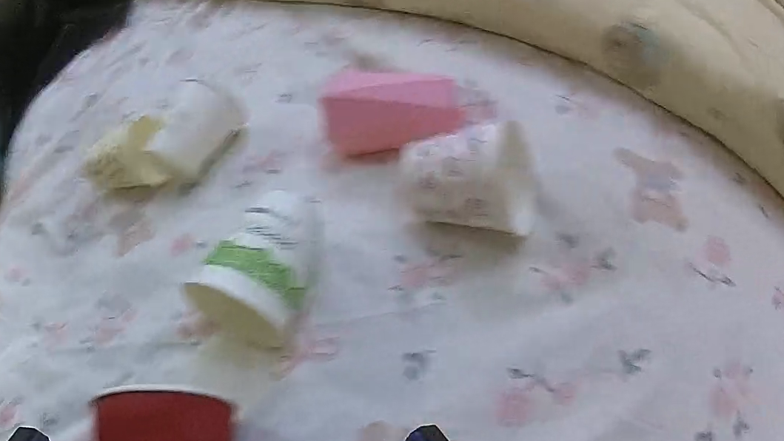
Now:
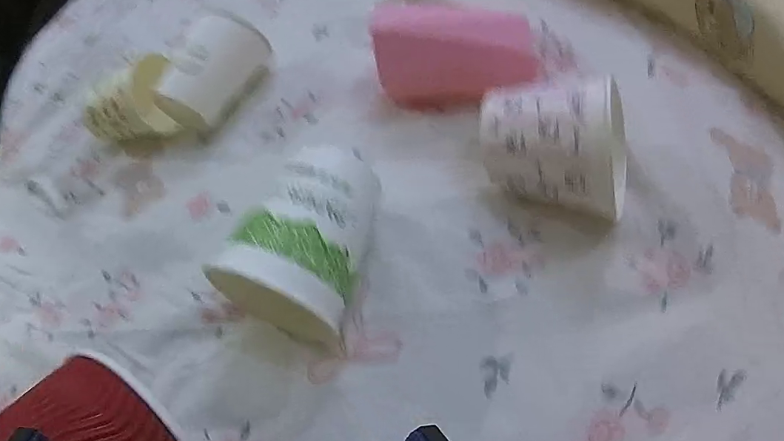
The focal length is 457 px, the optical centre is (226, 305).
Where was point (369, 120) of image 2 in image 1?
[320, 170]
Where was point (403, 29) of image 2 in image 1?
[350, 95]
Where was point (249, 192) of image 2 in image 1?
[222, 231]
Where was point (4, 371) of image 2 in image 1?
[8, 384]
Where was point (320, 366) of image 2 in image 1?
[274, 367]
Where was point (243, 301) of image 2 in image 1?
[213, 315]
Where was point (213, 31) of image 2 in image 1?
[197, 97]
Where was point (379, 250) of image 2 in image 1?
[323, 274]
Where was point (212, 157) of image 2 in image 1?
[193, 204]
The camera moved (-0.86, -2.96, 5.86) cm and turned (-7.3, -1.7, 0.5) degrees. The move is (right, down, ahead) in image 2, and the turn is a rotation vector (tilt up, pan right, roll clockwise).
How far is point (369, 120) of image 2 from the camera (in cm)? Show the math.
Match in image 1: (320, 170)
Lens distortion: too large to triangulate
Depth by eye ≈ 26.9 cm
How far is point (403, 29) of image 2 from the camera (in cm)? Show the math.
Match in image 1: (350, 95)
Lens distortion: too large to triangulate
Depth by eye ≈ 21.3 cm
